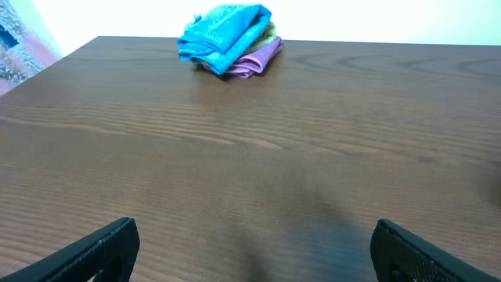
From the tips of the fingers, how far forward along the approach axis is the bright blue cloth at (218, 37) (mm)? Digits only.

355

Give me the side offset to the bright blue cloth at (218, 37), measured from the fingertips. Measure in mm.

left by 54

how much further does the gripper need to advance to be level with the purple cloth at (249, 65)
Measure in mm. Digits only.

385

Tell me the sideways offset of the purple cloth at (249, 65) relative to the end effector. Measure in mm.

left by 6

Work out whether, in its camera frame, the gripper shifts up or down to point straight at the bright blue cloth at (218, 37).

up

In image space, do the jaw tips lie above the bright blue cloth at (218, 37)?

no

